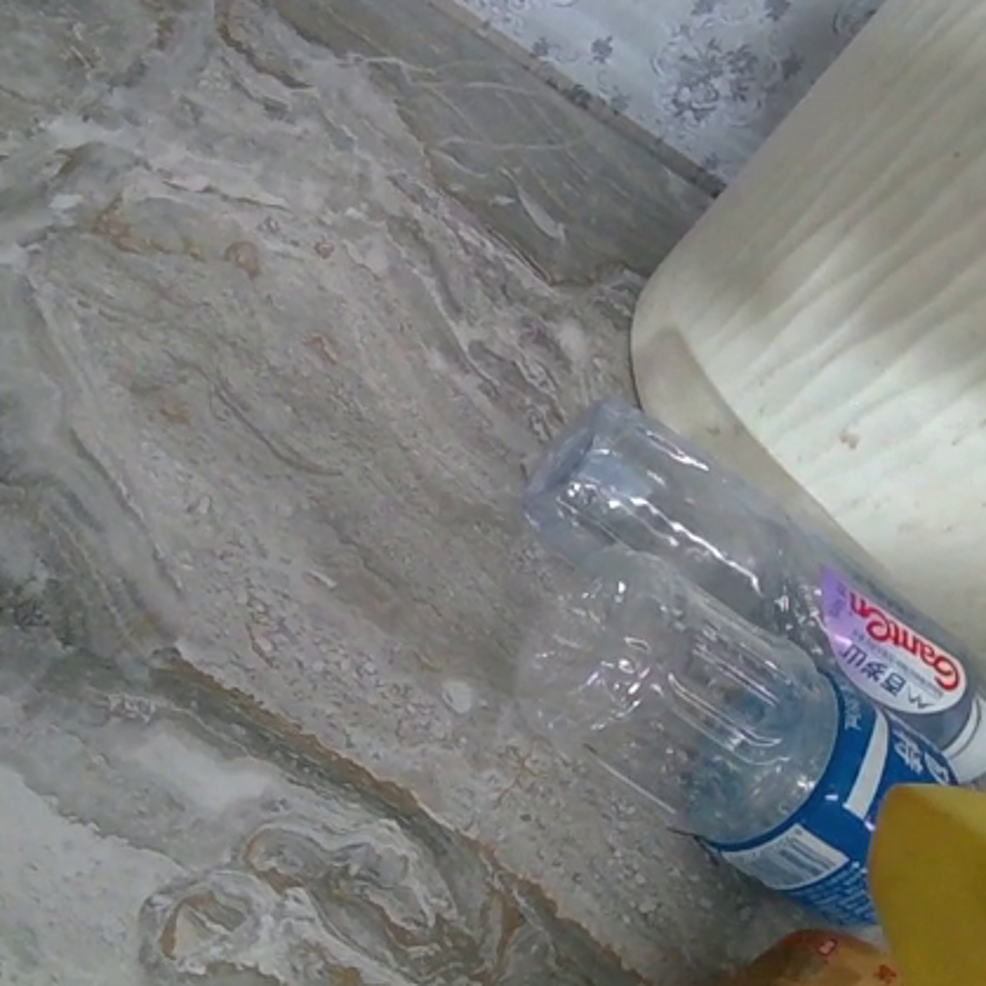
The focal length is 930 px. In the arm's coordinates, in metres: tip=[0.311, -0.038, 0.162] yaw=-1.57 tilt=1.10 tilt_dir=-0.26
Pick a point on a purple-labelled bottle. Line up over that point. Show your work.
Purple-labelled bottle: at (733, 554)
Spot straight below the gripper: (103, 981)
Error right in the picture ≈ 0.161 m
Error up in the picture ≈ 0.122 m
Picture right, in the arm's axes = (cos(yaw), sin(yaw)) = (cos(-1.57), sin(-1.57)) = (0.001, -1.000)
Picture up, in the arm's axes = (-sin(yaw), cos(yaw)) = (1.000, 0.001)
Move = error right × picture right + error up × picture up = 0.161 × (0.001, -1.000) + 0.122 × (1.000, 0.001) = (0.122, -0.161) m
Goal = tip + move = (0.311, -0.038) + (0.122, -0.161) = (0.433, -0.199) m
Distance to move = √(0.122² + (-0.161)²) = 0.202 m
Already lined up (within 0.02 m)? 0.202 ≥ 0.02, so no
